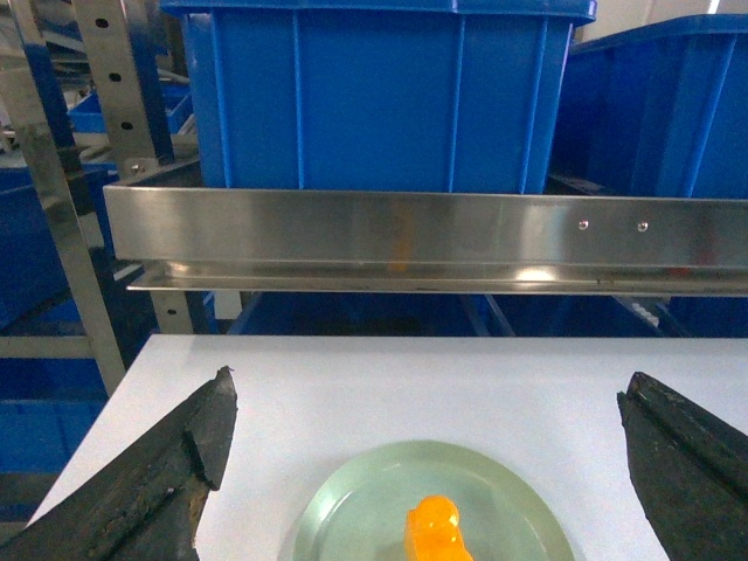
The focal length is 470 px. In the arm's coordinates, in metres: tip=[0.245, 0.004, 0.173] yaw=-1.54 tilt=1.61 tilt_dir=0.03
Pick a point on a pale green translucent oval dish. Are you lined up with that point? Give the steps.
Pale green translucent oval dish: pixel (354, 517)
Spot straight below the gripper: below the image
Error right in the image ≈ -0.028 m
Error up in the image ≈ 0.144 m
Image right, in the arm's axes = (cos(yaw), sin(yaw)) = (cos(-1.54), sin(-1.54)) = (0.031, -1.000)
Image up, in the arm's axes = (-sin(yaw), cos(yaw)) = (1.000, 0.031)
Move = error right * image right + error up * image up = -0.028 * (0.031, -1.000) + 0.144 * (1.000, 0.031) = (0.143, 0.032) m
Target = tip + move = (0.245, 0.004) + (0.143, 0.032) = (0.388, 0.036) m
Length of the move = sqrt(0.143^2 + 0.032^2) = 0.147 m
Lined up (within 0.02 m)? 0.147 >= 0.02, so no
